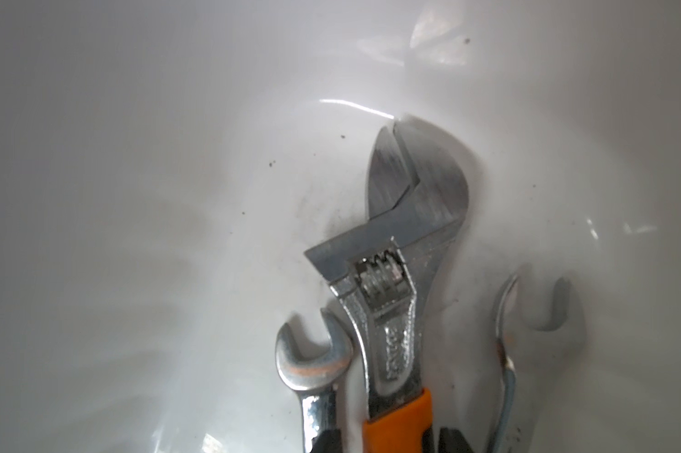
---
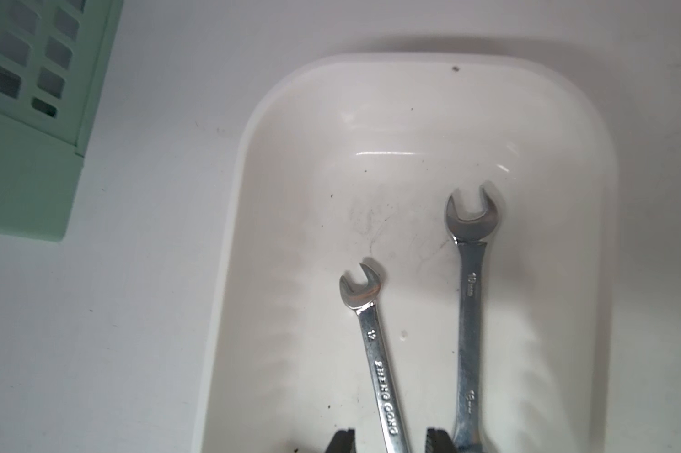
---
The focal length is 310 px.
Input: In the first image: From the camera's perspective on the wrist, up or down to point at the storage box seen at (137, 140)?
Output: Move the hand up.
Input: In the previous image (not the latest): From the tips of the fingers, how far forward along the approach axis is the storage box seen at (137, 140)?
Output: 4.8 cm along the approach axis.
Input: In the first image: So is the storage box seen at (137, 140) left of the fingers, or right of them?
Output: From what I can see, left.
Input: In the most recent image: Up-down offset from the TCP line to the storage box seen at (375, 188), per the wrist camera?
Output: Estimate: 4.4 cm up.
